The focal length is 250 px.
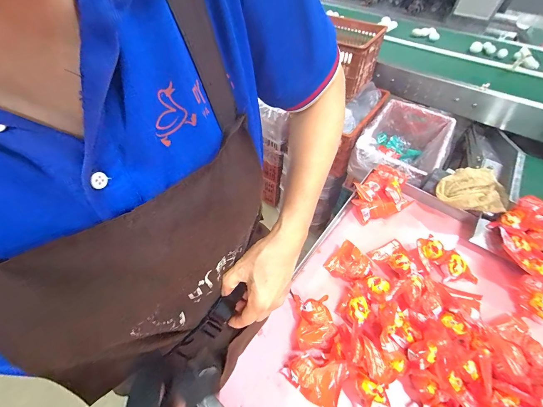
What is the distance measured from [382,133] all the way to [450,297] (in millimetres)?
1003

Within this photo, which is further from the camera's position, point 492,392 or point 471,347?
point 471,347

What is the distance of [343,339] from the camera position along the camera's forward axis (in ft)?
1.785

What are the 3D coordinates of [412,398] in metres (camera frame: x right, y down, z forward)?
(0.275, 0.382, 0.485)

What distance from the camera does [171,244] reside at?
0.650ft

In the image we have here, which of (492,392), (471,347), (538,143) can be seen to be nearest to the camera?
(492,392)

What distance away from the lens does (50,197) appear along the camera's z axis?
138mm

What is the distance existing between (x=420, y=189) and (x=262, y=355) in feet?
2.284

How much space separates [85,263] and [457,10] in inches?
113.28

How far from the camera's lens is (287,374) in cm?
50.3

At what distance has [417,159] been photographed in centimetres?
124.0

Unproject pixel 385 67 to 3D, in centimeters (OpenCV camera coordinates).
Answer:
(64.2, -76.3, 139.7)

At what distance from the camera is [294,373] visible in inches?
19.09

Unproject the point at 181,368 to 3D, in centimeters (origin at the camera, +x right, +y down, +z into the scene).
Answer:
(-11.3, 20.9, 31.4)

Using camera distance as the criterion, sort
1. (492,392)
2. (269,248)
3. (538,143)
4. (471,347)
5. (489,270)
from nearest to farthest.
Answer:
(269,248)
(492,392)
(471,347)
(489,270)
(538,143)

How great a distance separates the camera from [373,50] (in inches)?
49.57

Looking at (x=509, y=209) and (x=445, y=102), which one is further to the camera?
(x=445, y=102)

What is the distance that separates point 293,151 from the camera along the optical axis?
1.109 ft

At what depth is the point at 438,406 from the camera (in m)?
0.450

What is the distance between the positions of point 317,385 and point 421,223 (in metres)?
0.572

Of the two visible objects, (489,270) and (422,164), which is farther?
(422,164)

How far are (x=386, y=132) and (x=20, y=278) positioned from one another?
151.8 centimetres

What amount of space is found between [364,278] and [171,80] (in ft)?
1.968
